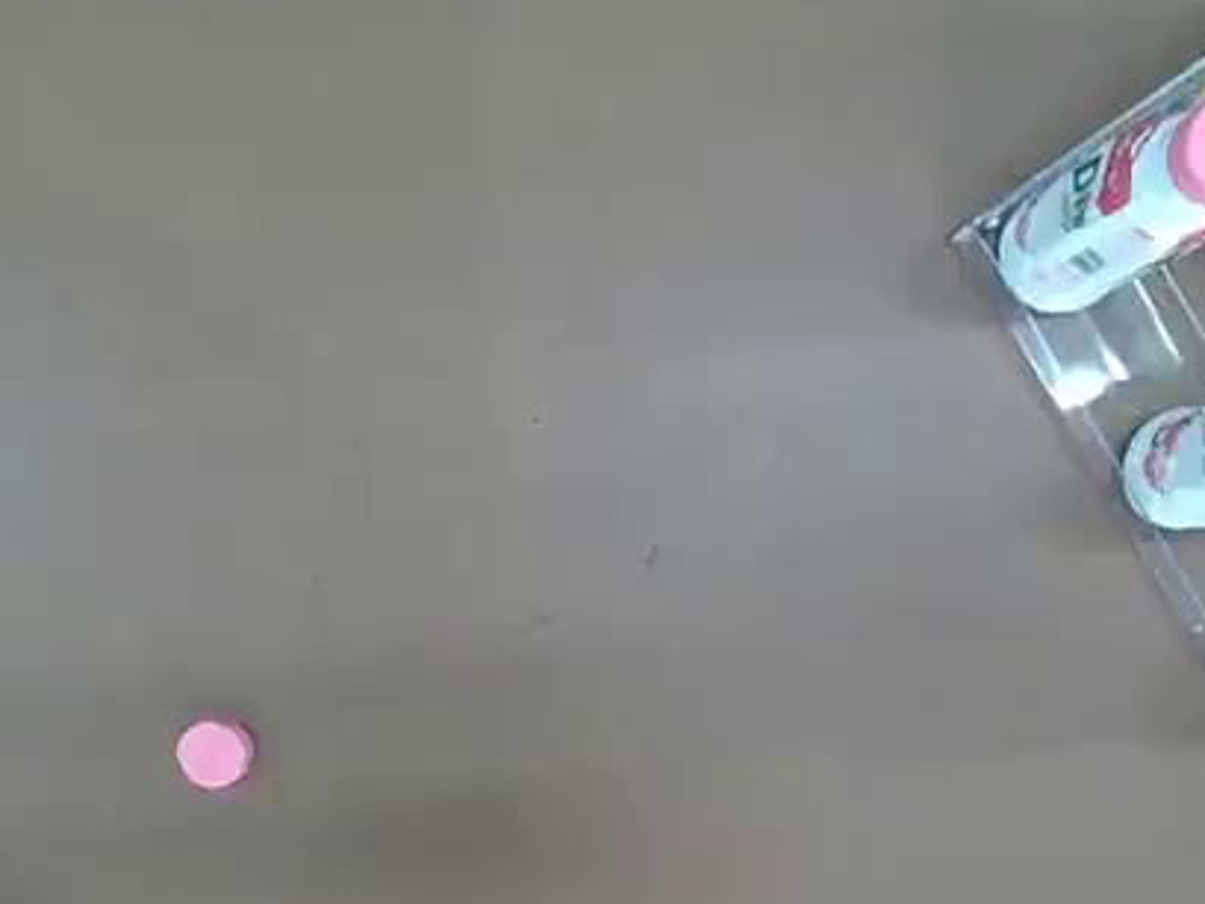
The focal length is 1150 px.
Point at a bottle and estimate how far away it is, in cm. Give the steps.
Position in the image: (1147, 189)
Edges: (1108, 142), (1175, 250)
Size in pixels = sqrt((1175 - 1108)^2 + (250 - 142)^2) = 127 px
Real size: about 5.5 cm
Depth = focal length * real size / size in pixels = 1150 * 5.5 / 127 = 49.8 cm
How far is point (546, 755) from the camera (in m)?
0.659
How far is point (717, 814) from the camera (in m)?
0.660
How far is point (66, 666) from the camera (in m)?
0.658
